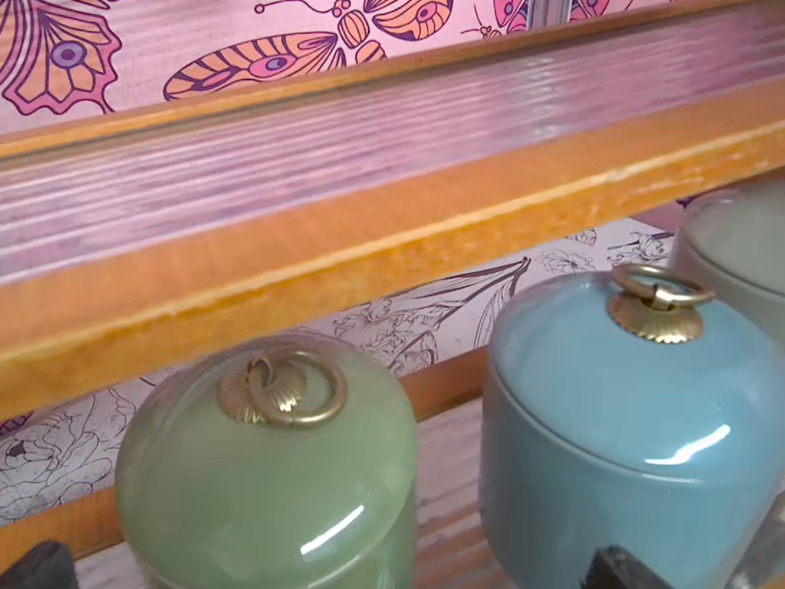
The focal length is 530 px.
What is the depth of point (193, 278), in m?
0.07
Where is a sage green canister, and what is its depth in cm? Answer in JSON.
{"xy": [266, 463], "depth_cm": 11.5}
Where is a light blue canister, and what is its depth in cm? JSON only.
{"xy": [642, 397], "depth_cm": 12.6}
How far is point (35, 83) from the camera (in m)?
0.41
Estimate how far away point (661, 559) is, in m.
0.13
